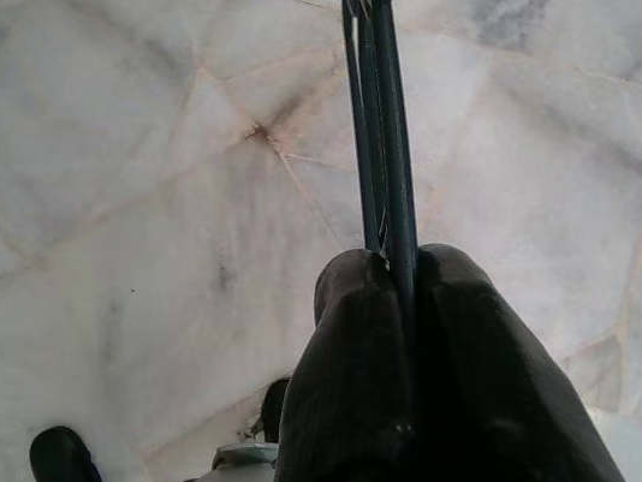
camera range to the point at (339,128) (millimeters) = 711
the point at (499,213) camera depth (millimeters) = 685
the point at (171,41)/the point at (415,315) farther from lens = point at (171,41)
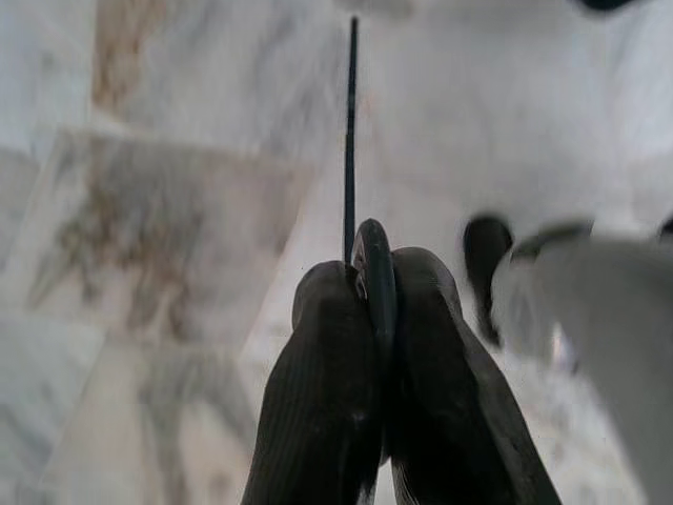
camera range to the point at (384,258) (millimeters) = 78
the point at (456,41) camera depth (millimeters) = 605
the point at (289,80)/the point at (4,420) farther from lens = point at (4,420)
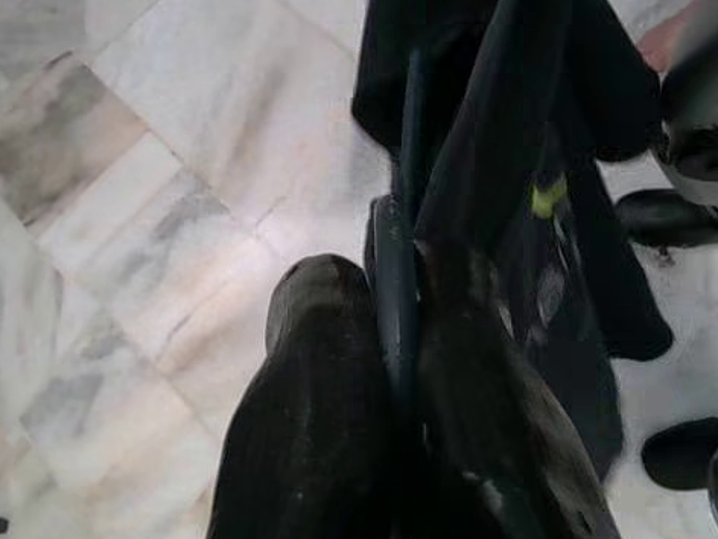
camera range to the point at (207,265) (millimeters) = 1016
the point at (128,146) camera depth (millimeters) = 1115
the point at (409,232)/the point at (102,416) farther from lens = point at (102,416)
